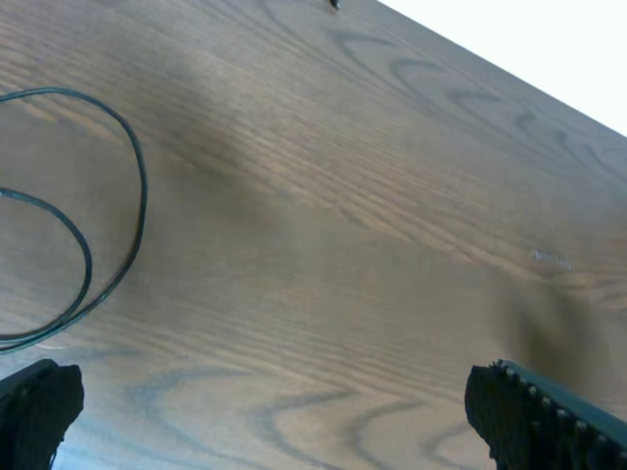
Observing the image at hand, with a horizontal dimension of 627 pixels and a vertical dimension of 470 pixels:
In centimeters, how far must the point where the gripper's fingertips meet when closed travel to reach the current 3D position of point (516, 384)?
5.0

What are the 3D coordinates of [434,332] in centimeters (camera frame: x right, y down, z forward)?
(13.7, 11.2, 50.1)

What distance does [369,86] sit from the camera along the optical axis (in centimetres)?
55.8

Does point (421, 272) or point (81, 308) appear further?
point (421, 272)

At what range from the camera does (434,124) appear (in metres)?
0.59

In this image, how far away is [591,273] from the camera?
66.8 centimetres

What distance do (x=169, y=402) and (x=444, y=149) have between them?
18.26 inches

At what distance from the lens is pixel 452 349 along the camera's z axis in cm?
50.7

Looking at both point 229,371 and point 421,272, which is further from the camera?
point 421,272

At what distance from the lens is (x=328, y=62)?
53.7cm

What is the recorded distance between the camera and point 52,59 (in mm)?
377

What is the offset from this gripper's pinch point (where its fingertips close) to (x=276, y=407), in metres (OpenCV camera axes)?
(-0.026, 0.127, 0.297)

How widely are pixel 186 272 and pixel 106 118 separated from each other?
0.17m

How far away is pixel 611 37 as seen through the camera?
638 mm

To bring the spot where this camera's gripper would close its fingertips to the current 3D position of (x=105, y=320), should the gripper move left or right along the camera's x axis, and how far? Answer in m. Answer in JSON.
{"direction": "left", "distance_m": 0.166}

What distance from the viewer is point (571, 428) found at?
73mm

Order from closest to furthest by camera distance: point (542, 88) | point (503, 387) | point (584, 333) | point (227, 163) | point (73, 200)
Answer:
1. point (503, 387)
2. point (73, 200)
3. point (227, 163)
4. point (584, 333)
5. point (542, 88)

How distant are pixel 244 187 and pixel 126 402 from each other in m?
0.23

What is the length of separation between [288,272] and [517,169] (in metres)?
0.42

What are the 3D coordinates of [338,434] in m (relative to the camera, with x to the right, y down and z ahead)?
(0.024, 0.193, 0.414)

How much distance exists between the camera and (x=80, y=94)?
0.38 metres

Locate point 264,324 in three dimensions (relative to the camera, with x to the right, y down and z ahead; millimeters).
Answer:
(-48, 86, 408)

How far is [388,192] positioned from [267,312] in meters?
0.22

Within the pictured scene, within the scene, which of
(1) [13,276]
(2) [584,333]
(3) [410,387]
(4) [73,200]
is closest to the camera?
(1) [13,276]

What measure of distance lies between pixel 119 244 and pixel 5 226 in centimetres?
9.0

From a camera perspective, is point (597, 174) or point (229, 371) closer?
point (229, 371)

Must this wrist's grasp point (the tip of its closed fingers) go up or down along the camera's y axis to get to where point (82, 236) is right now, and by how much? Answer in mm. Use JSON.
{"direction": "up", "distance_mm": 32}
